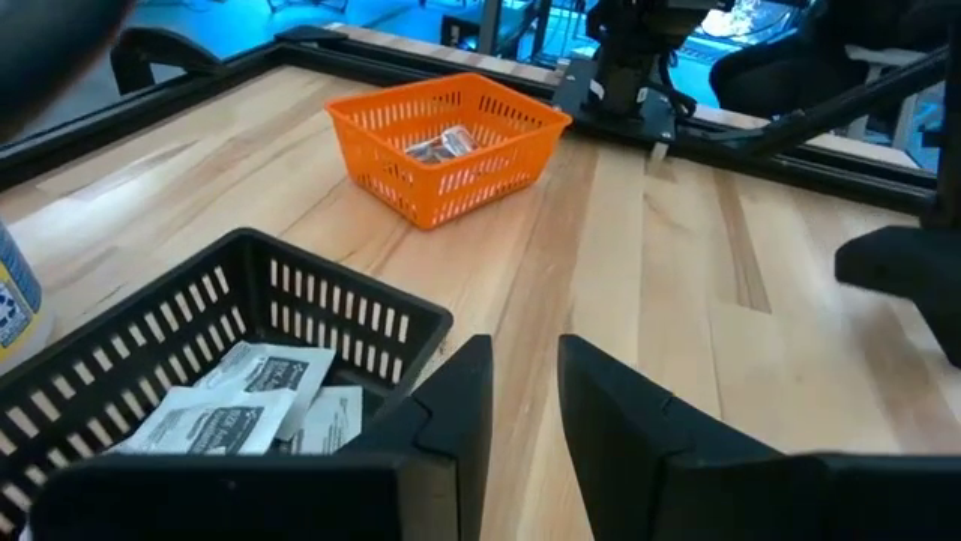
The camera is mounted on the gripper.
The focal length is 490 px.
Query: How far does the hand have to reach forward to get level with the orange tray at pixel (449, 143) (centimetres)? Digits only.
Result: 30.8
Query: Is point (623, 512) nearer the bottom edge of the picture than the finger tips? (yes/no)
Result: Yes.
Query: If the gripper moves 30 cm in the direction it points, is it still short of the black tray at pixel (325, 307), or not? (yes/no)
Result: No.
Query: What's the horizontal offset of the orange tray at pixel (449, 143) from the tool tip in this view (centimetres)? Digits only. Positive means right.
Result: -3.9
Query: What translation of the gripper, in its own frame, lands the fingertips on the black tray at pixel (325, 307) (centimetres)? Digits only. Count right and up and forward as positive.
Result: [-8.4, -3.6, 11.1]
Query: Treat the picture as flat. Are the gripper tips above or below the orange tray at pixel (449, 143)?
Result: Below.
